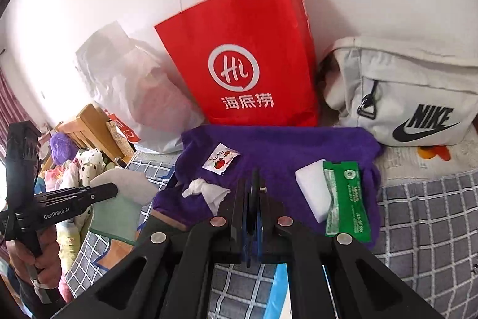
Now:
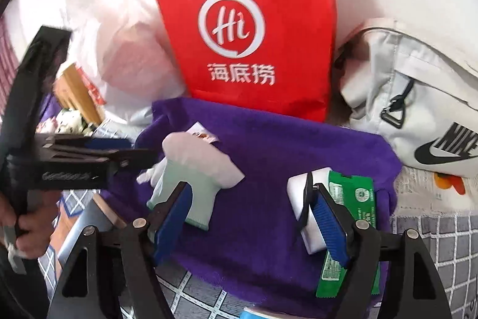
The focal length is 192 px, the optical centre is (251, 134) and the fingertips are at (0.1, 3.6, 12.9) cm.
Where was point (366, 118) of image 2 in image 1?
[349, 115]
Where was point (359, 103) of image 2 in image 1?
[340, 106]
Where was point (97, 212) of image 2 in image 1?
[158, 225]
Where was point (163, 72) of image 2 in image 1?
[183, 107]
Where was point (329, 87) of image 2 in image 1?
[314, 100]
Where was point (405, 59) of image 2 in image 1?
[368, 66]
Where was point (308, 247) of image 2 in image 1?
[317, 217]
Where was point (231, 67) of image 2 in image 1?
[239, 98]
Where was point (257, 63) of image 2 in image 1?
[258, 93]
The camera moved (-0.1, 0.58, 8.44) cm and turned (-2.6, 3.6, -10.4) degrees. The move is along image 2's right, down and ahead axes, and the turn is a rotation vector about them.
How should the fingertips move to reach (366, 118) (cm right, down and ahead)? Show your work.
Match in image 1: (349, 115)
Lens distortion: too large to triangulate
Depth ~ 21.7 cm
Right of the camera ~ 15.1 cm
Down from the camera ~ -2.2 cm
From the fingertips = (right, down, depth) - fingertips = (15.1, -2.2, 21.7) - (0.1, 3.6, 12.9) = (15.0, -5.8, 8.8) cm
If I closed now, would that point be between the fingertips? no
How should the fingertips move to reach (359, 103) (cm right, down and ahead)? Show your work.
Match in image 1: (340, 106)
Lens distortion: too large to triangulate
Depth ~ 21.9 cm
Right of the camera ~ 14.1 cm
Down from the camera ~ -4.2 cm
From the fingertips = (right, down, depth) - fingertips = (14.1, -4.2, 21.9) - (0.1, 3.6, 12.9) = (14.0, -7.8, 9.0) cm
If I closed now, would that point be between the fingertips? no
